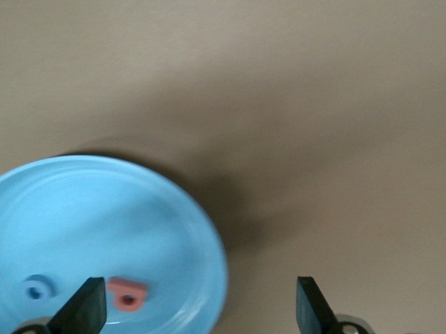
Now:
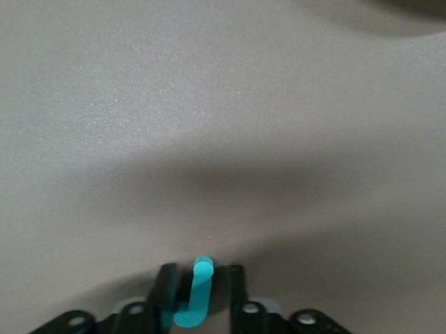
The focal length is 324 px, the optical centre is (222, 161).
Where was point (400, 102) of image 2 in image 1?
out of view
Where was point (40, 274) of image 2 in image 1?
[417, 97]
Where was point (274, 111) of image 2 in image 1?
out of view
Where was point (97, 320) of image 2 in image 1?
on the gripper
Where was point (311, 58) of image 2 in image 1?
out of view
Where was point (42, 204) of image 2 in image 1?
[422, 52]
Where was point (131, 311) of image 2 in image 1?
on the gripper
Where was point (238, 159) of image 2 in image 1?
out of view
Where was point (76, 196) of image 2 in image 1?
[443, 45]
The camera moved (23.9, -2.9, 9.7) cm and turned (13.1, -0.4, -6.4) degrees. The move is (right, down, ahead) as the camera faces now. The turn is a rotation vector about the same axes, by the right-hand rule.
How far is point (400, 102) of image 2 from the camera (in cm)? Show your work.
Match in image 1: out of view, so can't triangulate
Depth ≈ 15.8 cm
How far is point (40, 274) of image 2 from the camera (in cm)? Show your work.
Match in image 1: (417, 97)
Lens distortion: small
With the camera's turn undone = (417, 97) rotated by (-13.1, 0.4, 6.4) degrees = (420, 194)
Disparity in x = 420 − 40 = 380 px
Pixels from centre = 420 − 222 = 198 px
Depth = (focal length × move right − pixels from centre × move ahead) ÷ disparity = (324 × 23.9 − 198 × 9.7) ÷ 380 = (7743.6 − 1920.6) ÷ 380 = 5823 ÷ 380 = 15.3 cm
